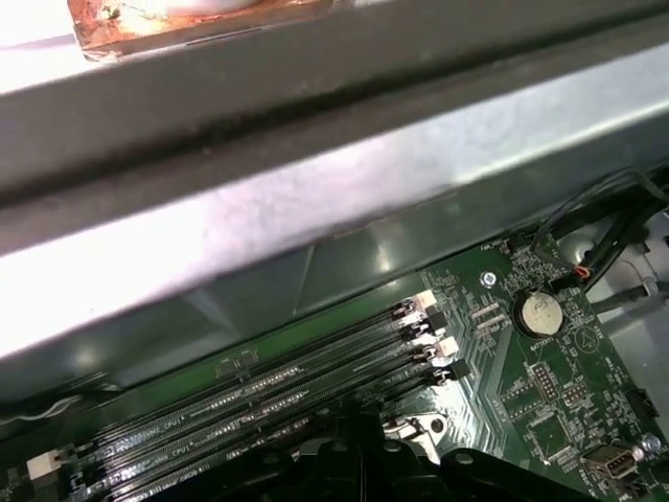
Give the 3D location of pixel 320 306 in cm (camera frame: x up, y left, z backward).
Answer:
(-2.2, 0.6, -17.9)

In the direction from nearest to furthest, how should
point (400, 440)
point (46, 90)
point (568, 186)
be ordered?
point (46, 90), point (400, 440), point (568, 186)

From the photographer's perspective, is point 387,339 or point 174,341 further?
point 387,339

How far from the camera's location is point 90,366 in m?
0.12

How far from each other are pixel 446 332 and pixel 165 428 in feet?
0.39

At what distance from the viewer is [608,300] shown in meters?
0.22

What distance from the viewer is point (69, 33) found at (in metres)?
0.22

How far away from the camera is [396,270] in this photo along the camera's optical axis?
0.18m

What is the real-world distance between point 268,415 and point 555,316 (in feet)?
0.45

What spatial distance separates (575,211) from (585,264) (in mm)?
34

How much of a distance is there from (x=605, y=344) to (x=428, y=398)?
9.3 centimetres

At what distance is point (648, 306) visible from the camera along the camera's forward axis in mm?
220

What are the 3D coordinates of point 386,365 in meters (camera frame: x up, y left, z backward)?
(-0.046, -0.022, -0.176)

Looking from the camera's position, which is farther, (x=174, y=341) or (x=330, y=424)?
(x=330, y=424)

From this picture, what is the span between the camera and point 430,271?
19.3 centimetres

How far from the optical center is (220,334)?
14.5 centimetres

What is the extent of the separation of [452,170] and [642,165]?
7.84 inches

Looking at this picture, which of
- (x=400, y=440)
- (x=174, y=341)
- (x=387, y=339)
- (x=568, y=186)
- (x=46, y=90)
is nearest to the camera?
(x=46, y=90)

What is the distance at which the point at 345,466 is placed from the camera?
0.297 ft

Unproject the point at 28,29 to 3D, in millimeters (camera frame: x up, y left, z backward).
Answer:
(123, 165, -222)

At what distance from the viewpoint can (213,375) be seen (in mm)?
167

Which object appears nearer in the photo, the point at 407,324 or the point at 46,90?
the point at 46,90

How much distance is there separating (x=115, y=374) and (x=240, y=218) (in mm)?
146
